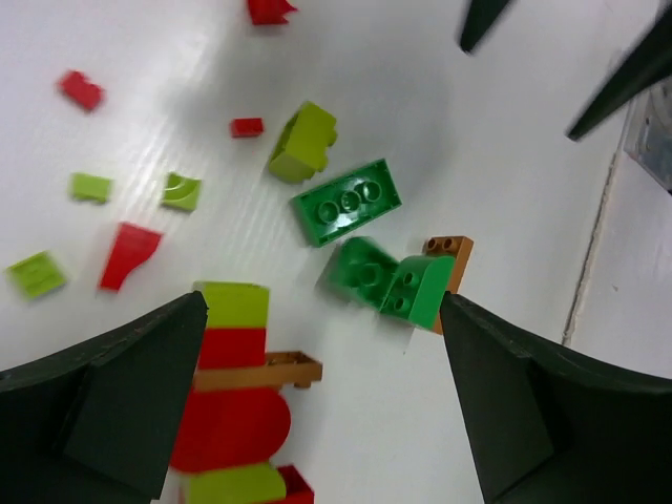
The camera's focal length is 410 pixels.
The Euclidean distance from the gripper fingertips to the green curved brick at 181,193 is 101 mm.
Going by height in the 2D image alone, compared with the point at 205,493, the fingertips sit higher.
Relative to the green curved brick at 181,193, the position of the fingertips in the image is lower.
